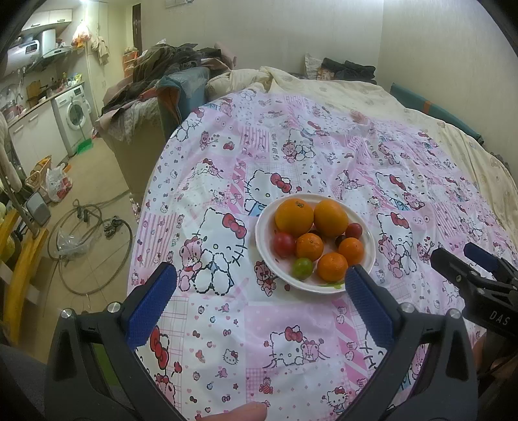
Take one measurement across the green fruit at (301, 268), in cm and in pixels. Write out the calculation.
True size ≈ 3.0 cm
Endpoints: (291, 268), (313, 268)
Size in pixels = 313 - 291 = 22 px
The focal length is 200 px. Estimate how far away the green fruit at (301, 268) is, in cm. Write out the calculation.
Distance = focal length * true size / size in pixels = 200 * 3.0 / 22 = 27.3 cm
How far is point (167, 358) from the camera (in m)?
0.162
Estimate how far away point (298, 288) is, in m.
0.231
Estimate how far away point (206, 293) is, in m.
0.225
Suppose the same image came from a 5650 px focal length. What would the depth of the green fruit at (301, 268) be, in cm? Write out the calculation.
Distance = focal length * true size / size in pixels = 5650 * 3.0 / 22 = 770.5 cm
